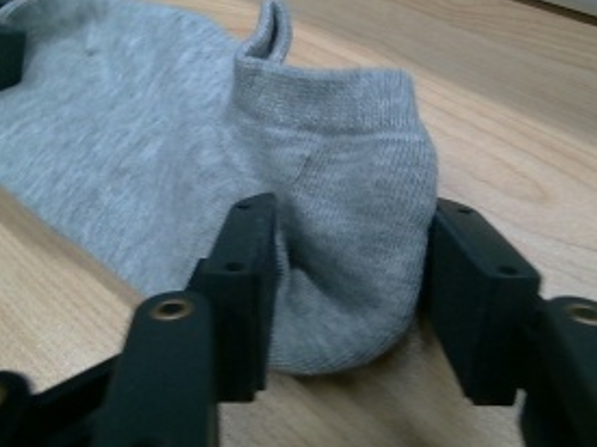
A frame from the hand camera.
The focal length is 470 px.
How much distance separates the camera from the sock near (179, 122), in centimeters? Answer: 12.2 centimeters.
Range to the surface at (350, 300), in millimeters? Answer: 88 millimeters.
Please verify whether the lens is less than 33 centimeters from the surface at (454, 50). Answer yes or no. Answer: Yes.
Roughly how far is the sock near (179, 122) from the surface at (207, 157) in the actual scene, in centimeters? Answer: 2.2 centimeters.
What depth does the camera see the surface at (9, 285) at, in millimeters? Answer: 127 millimeters.
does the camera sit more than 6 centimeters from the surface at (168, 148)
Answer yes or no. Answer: Yes.
